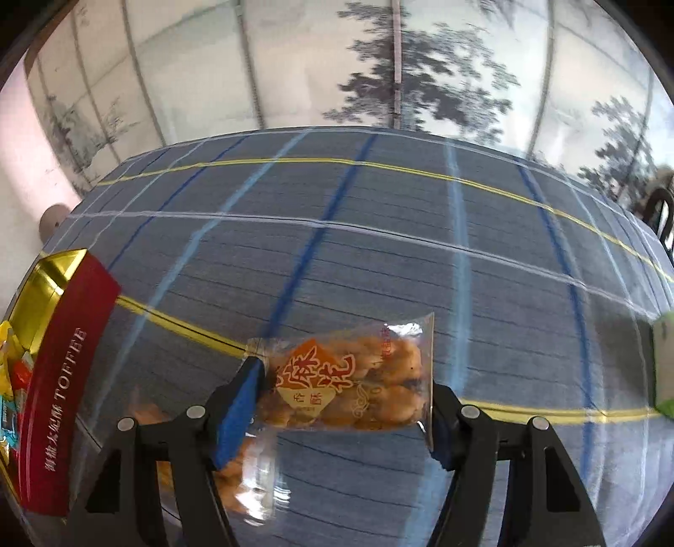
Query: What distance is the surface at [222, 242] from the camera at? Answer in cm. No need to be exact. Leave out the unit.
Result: 19
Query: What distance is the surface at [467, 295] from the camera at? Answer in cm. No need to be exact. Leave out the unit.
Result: 15
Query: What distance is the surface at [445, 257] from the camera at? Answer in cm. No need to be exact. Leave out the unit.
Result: 16
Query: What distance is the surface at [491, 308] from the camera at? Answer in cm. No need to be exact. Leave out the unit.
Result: 14
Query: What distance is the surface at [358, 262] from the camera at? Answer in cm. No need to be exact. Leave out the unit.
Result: 17
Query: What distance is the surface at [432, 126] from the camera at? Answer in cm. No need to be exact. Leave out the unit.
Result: 64
